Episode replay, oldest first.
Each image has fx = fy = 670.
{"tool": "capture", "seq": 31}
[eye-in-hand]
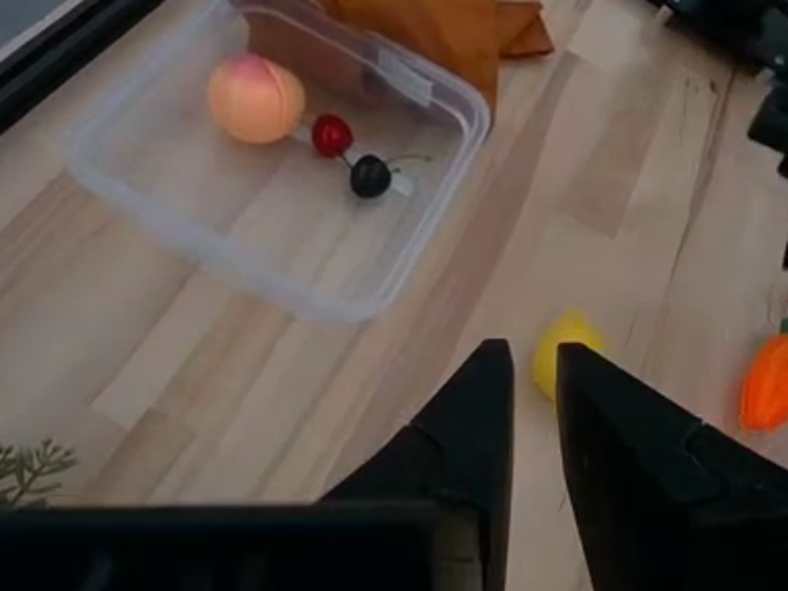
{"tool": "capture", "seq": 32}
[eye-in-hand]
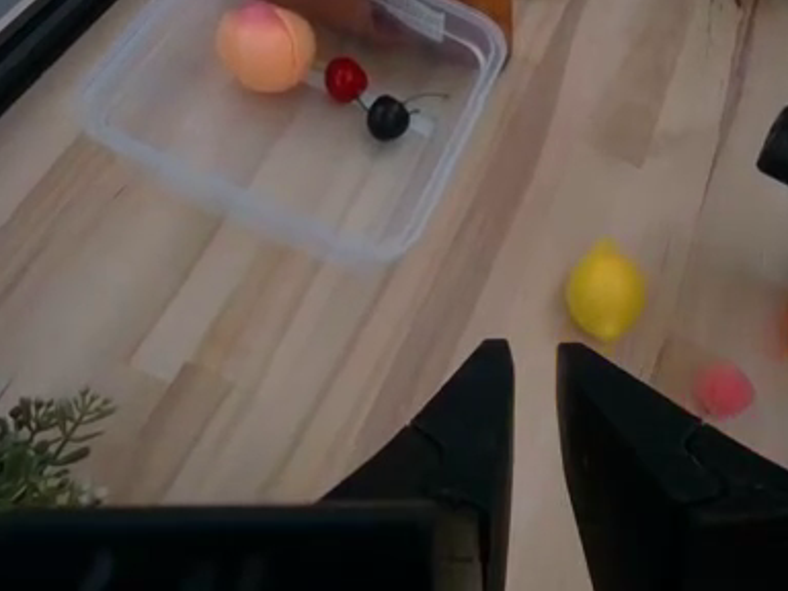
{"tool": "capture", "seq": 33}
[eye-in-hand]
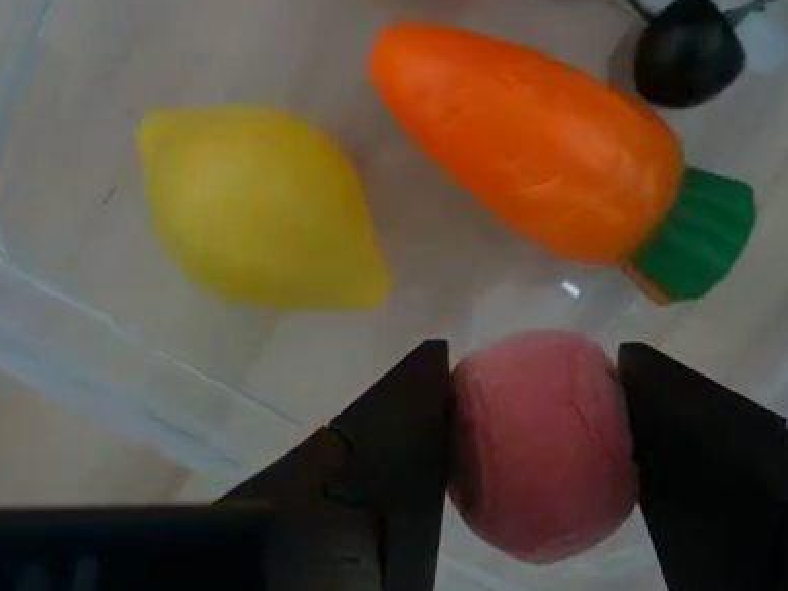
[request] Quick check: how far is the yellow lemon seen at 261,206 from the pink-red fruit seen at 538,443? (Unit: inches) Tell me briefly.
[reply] 2.9 inches or so.
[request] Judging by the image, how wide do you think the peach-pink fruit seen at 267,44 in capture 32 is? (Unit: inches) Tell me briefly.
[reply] roughly 2.0 inches
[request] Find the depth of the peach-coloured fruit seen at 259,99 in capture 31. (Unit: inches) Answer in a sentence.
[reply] I'd say 14.4 inches.
